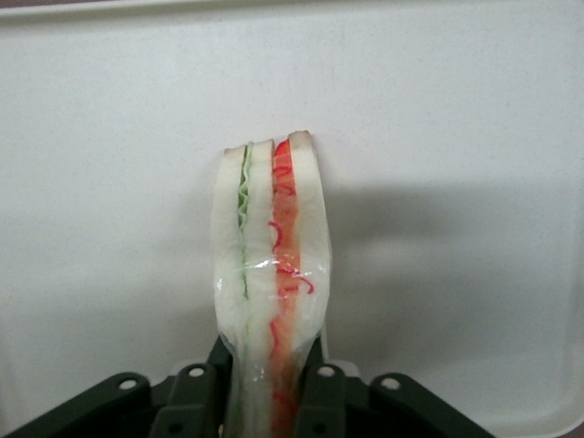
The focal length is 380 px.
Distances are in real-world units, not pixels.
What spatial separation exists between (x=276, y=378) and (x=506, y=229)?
162 millimetres

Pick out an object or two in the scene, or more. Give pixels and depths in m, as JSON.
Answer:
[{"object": "tray", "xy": [474, 177], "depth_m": 0.205}, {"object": "sandwich", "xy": [272, 274], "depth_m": 0.136}]

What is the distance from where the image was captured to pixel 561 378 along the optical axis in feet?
0.76

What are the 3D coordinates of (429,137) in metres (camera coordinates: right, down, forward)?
(0.074, -0.044, 0.201)

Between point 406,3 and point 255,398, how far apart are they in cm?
19.0

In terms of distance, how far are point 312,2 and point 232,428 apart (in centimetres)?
18.9

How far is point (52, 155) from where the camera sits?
0.673 ft

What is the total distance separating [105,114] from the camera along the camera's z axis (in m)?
0.20

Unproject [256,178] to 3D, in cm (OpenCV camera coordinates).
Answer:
(-1.5, -1.7, 15.8)

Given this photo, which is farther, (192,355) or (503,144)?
(192,355)

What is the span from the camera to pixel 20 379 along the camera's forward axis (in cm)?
23.6

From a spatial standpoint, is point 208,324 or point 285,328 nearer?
point 285,328

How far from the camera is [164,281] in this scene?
0.725 feet

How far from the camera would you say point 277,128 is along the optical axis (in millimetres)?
201

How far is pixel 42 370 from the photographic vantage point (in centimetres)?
23.5

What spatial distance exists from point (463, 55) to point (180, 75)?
0.479 ft

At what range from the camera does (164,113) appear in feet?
0.66
